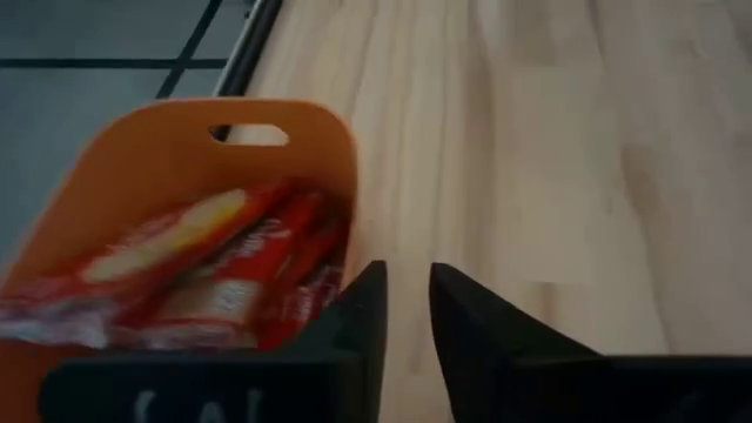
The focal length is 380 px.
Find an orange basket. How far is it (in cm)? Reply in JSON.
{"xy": [155, 163], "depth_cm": 27.2}
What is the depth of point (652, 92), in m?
0.364
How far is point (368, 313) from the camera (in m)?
0.073
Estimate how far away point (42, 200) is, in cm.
155.5
